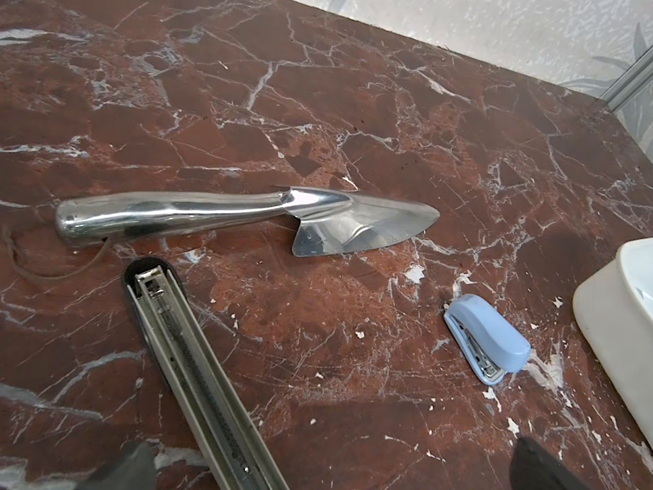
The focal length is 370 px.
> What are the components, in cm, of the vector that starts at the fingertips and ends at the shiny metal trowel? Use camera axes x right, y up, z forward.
[-5.9, 7.3, 15.1]
